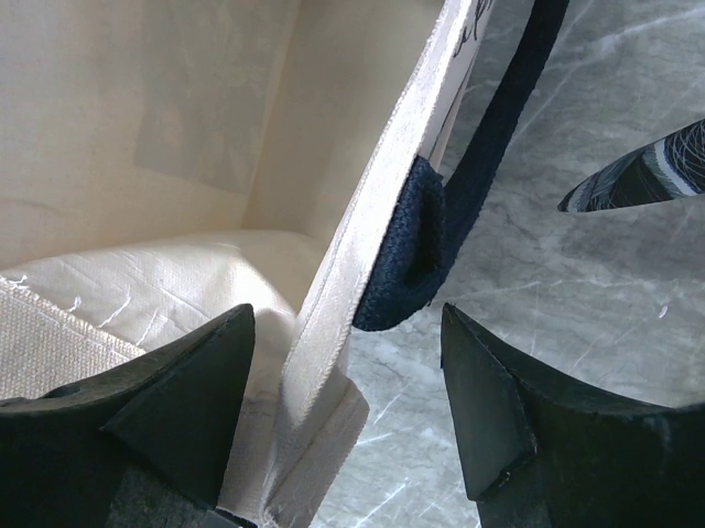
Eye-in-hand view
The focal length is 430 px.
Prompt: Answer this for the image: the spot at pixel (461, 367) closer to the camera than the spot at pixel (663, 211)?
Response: Yes.

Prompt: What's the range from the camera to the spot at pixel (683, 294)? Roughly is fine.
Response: 0.29 meters.

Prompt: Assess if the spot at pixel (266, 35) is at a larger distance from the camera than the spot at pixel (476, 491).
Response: Yes.

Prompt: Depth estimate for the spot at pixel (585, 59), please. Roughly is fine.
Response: 0.30 meters.

